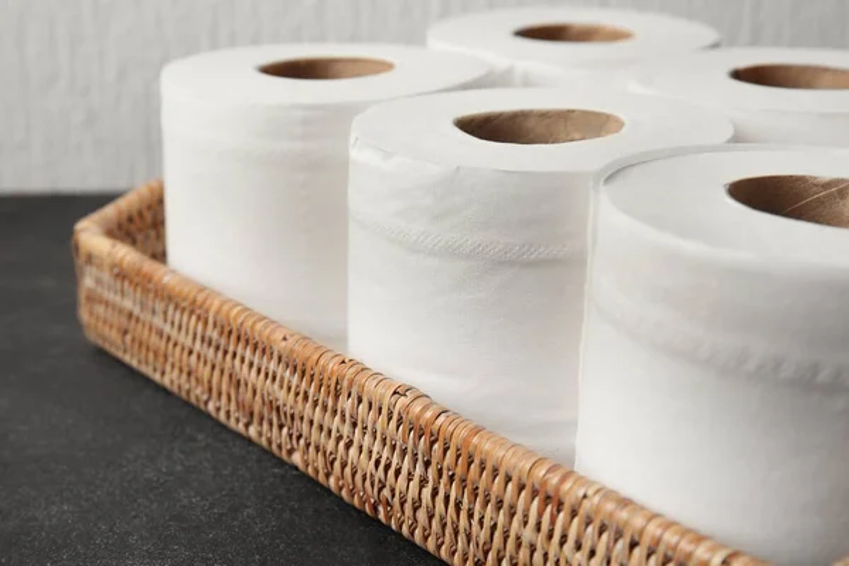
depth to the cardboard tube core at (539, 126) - 568 millimeters
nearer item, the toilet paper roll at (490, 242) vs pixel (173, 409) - the toilet paper roll at (490, 242)
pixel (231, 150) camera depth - 592 millimeters
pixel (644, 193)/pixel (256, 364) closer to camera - pixel (644, 193)
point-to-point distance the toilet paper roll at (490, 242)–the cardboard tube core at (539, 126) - 72 millimeters
